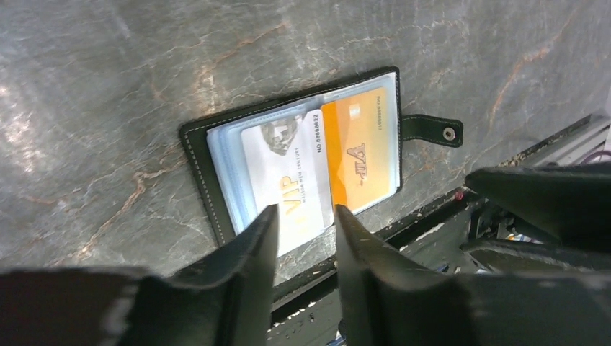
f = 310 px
Input: Is the gripper pointing at the orange credit card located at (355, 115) tightly enough, meaning within 2.3 cm? (Y/N)
Output: N
Input: Is the gap between the fingertips and the card holder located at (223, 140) smaller than 3 cm? (Y/N)
Output: N
Input: How far must the jaws travel forward to reach the level of the orange credit card? (Unit: cm)
Output: approx. 8.4 cm
